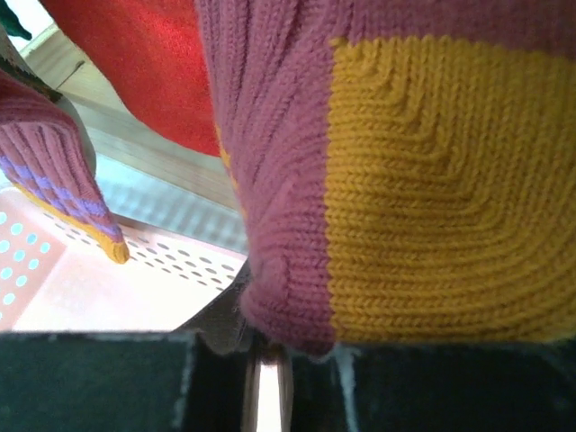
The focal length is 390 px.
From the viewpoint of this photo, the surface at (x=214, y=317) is 8.6 centimeters away.
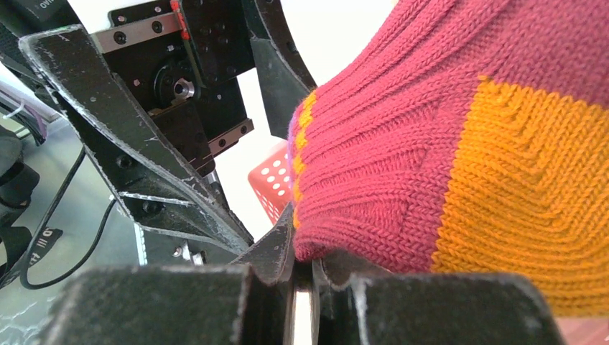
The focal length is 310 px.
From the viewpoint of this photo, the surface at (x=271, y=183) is 31.8 centimeters away.
